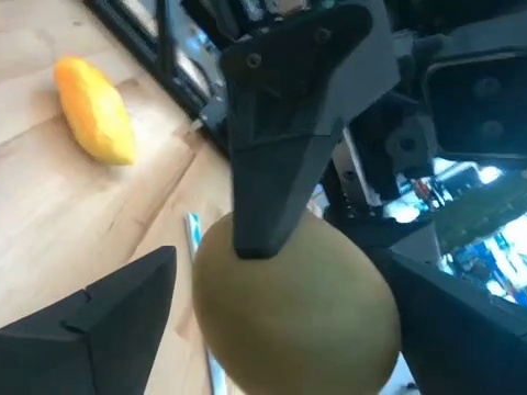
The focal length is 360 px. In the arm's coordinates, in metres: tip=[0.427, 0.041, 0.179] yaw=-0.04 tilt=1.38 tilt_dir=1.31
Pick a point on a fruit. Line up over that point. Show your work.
Fruit: at (296, 312)
Going straight down, the gripper lands at: (283, 259)
Error right in the picture ≈ -0.009 m (as if seen from straight overhead; perspective puts the point's pixel right of the landing spot)
Error up in the picture ≈ -0.027 m
Picture right, in the arm's axes = (cos(yaw), sin(yaw)) = (cos(-0.04), sin(-0.04)) = (0.999, -0.040)
Picture up, in the arm's axes = (-sin(yaw), cos(yaw)) = (0.040, 0.999)
Move = error right × picture right + error up × picture up = -0.009 × (0.999, -0.040) + (-0.027) × (0.040, 0.999) = (-0.010, -0.027) m
Goal = tip + move = (0.427, 0.041) + (-0.010, -0.027) = (0.417, 0.014) m
Distance to move = √((-0.010)² + (-0.027)²) = 0.029 m
Lined up before moving (within 0.02 m)? 0.029 ≥ 0.02, so no
